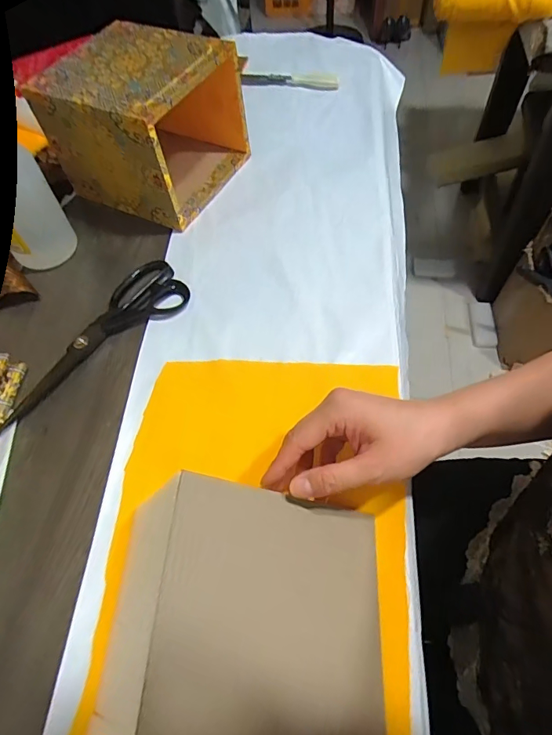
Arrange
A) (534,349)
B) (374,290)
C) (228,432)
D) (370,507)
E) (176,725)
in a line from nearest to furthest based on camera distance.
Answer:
(176,725) → (370,507) → (228,432) → (374,290) → (534,349)

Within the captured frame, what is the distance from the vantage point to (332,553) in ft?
1.093

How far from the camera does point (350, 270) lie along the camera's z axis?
0.504 metres

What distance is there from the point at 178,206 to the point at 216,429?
28.4 centimetres

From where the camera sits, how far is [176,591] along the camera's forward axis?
0.264 metres

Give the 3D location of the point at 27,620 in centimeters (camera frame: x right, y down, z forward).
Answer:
(-19.2, 19.6, 34.1)

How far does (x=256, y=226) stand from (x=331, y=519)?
365 millimetres

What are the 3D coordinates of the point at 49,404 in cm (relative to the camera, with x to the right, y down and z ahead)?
(-22.4, 3.7, 43.7)

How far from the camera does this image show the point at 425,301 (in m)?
1.351

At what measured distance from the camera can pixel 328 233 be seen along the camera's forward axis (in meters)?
0.537

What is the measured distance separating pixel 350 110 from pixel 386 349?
17.42 inches

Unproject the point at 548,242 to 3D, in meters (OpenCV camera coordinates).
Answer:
(0.671, -0.308, 1.086)

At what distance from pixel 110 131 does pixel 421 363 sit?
1.017 m

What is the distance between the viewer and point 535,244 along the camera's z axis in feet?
3.622

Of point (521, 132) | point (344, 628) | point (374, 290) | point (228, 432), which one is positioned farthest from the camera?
point (521, 132)

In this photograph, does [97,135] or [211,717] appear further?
[97,135]

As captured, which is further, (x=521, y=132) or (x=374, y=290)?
(x=521, y=132)

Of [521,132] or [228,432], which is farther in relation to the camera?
[521,132]

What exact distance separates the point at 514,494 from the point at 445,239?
1337 mm

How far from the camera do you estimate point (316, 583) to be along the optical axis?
1.043 ft

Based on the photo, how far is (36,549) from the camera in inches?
14.46

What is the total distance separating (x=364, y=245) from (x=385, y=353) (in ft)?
0.492

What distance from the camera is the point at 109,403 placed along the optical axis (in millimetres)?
439
